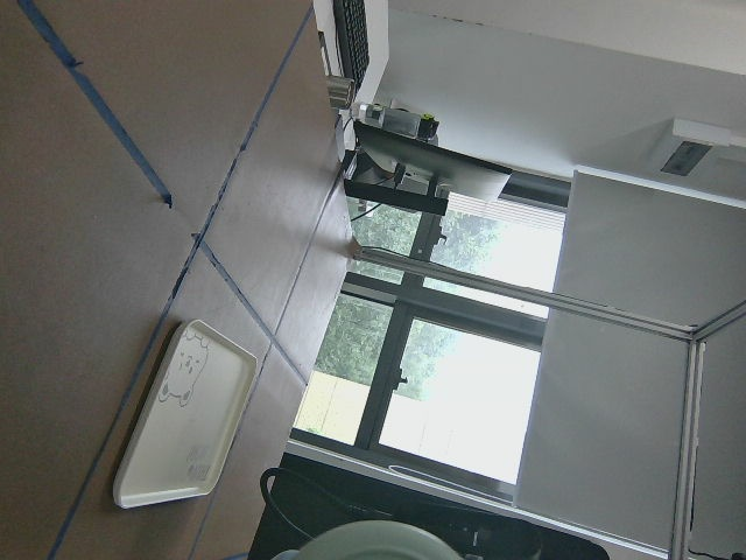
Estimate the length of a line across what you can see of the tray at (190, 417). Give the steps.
Real span ≈ 22.4 cm
Edges: (157, 502), (223, 337)
Span in the image = √((223 - 157)² + (502 - 337)²) = 178 px
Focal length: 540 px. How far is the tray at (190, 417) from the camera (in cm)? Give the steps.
Depth = focal length · real span / span in the image = 540 · 22.4 / 178 = 68.0 cm
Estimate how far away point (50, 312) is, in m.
0.427
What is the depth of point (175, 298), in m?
0.612
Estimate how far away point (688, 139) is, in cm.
243.8
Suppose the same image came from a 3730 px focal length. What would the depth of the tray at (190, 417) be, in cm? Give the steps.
Depth = focal length · real span / span in the image = 3730 · 22.4 / 178 = 469.4 cm
